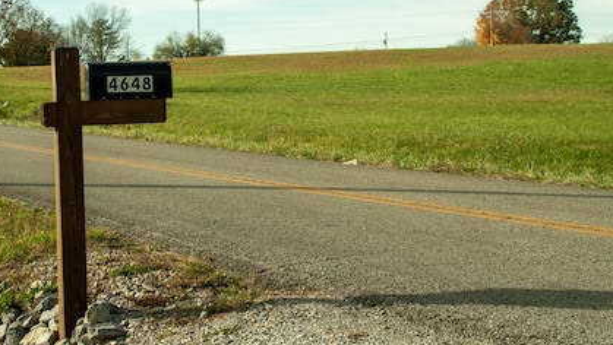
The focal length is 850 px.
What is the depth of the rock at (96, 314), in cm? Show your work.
Edge pixels: (85, 314), (112, 314)
Actual size ≈ 18.6 cm
Apparent size = 112 - 85 = 27 px
Depth = focal length * actual size / apparent size = 850 * 18.6 / 27 = 585.6 cm
